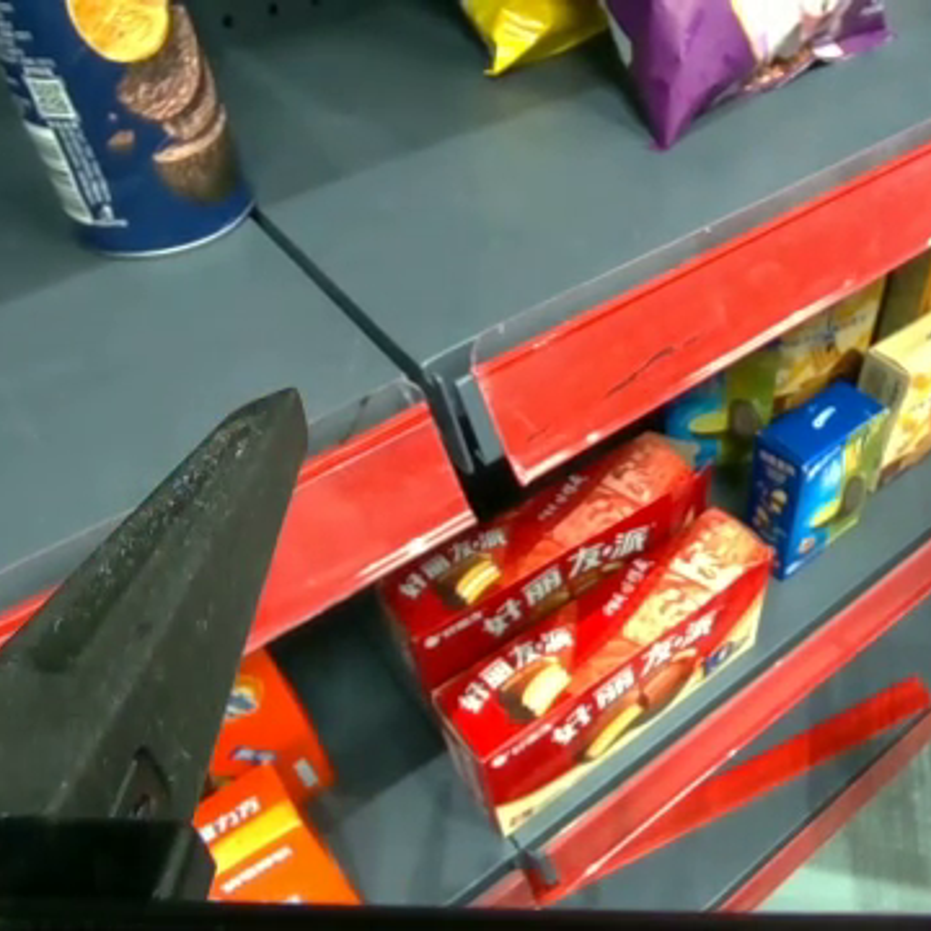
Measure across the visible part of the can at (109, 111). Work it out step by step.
Physical size ≈ 6.1 cm
Opposite edges: (34, 146), (208, 67)
Size in the image = sqrt((208 - 34)^2 + (146 - 67)^2) = 191 px
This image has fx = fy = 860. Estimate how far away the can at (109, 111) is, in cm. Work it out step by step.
Depth = focal length * physical size / size in the image = 860 * 6.1 / 191 = 27.5 cm
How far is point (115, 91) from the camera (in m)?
0.26
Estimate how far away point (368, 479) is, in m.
0.24
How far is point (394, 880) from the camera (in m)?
0.55
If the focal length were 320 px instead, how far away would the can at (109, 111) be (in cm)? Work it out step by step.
Depth = focal length * physical size / size in the image = 320 * 6.1 / 191 = 10.2 cm
